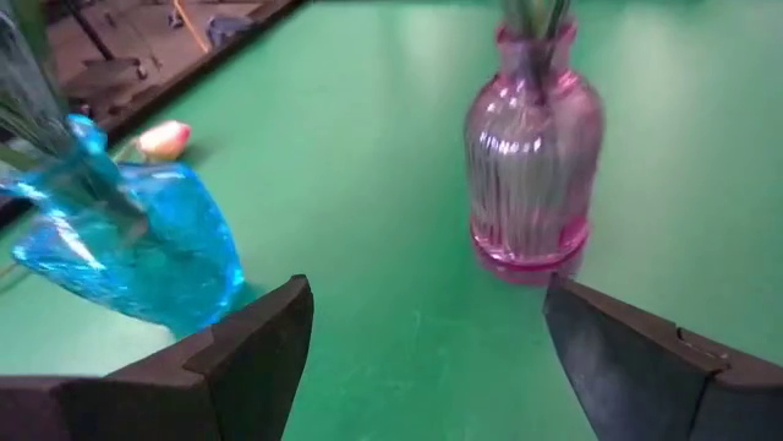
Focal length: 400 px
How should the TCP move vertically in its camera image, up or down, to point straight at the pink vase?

up

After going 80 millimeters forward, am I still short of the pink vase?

nope

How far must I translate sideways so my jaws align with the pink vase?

right by 44 millimeters

